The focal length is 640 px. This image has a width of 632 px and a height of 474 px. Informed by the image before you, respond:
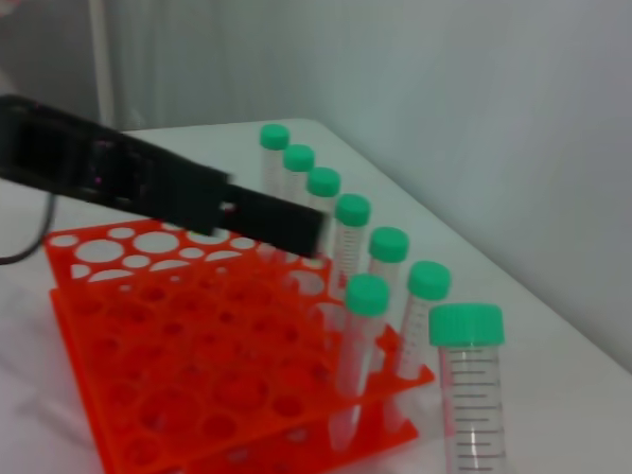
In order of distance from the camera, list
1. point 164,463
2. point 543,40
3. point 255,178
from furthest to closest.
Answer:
point 255,178, point 543,40, point 164,463

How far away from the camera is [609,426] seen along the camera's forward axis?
41.4 centimetres

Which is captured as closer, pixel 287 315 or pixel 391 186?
pixel 287 315

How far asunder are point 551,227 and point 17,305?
390 millimetres

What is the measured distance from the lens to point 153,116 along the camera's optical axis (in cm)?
135.5

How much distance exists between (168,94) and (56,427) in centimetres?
97.6

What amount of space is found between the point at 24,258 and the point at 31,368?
117 millimetres

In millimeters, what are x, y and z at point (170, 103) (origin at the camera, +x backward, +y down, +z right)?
(-1241, -257, -281)

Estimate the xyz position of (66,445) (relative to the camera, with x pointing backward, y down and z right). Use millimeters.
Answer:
(-346, 112, -133)

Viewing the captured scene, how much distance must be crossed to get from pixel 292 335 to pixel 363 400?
7.9 centimetres

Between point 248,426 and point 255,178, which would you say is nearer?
point 248,426

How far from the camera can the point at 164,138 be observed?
2.203 feet

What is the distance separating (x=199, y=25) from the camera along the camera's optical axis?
104.1 centimetres

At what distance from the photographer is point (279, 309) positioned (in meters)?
0.41

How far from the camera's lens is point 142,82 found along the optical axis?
1.37 meters

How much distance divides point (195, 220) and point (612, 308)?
1.145 ft

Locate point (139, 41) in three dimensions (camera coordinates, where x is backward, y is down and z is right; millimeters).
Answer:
(-1324, -399, -361)

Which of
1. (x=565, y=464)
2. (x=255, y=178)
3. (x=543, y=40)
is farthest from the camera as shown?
(x=255, y=178)

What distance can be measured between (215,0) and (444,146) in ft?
1.77

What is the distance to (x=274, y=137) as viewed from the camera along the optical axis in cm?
43.7

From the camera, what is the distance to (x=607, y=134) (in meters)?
0.44

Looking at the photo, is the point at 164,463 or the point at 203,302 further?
the point at 203,302

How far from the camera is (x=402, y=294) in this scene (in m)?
0.50
